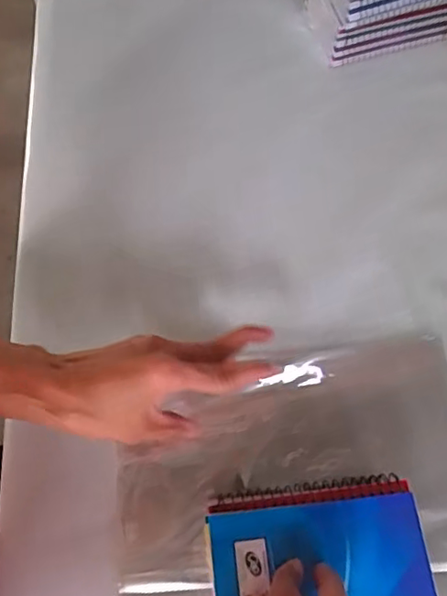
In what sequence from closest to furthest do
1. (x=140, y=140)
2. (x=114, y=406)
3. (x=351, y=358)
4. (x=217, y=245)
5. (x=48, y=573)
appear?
1. (x=114, y=406)
2. (x=48, y=573)
3. (x=351, y=358)
4. (x=217, y=245)
5. (x=140, y=140)

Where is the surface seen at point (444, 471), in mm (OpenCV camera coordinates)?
(163, 127, 422)

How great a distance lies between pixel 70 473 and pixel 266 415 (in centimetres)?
15.5

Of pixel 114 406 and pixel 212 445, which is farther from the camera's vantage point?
pixel 212 445

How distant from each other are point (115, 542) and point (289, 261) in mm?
262

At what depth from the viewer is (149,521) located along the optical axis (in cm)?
43.5

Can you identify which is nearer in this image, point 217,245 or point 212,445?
point 212,445

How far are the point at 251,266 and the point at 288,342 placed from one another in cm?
7.8

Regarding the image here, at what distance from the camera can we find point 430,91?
0.562 meters

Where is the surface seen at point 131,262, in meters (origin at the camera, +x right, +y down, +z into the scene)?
(-0.084, -0.033, 0.495)

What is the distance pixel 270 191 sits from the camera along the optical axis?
53.3 cm

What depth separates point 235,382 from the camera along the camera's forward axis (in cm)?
37.5

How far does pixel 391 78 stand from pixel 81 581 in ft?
1.778

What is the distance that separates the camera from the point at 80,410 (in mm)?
340

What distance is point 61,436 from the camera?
42.5cm

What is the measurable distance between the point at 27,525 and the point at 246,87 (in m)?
0.467

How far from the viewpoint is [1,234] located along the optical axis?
4.494 feet

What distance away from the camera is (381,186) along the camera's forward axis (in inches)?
20.96

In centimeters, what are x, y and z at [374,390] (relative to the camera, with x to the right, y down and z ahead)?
(12.0, 7.3, 44.8)

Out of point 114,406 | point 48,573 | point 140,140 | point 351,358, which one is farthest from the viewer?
point 140,140

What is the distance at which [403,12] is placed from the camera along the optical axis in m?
0.525

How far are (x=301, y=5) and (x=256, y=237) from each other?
1.009 ft
